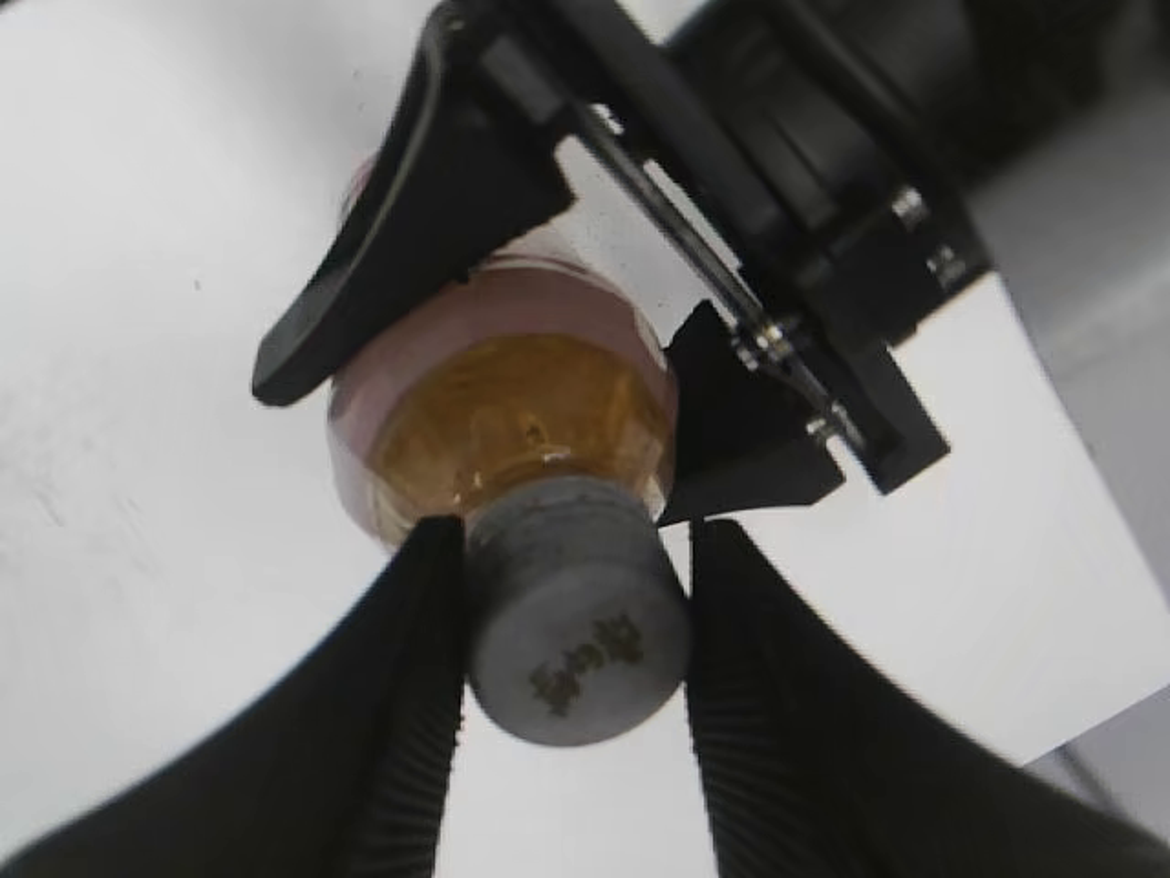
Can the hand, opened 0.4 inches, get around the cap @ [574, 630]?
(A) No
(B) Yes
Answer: (A)
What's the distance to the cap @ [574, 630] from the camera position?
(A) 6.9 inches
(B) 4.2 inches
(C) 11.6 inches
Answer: (B)
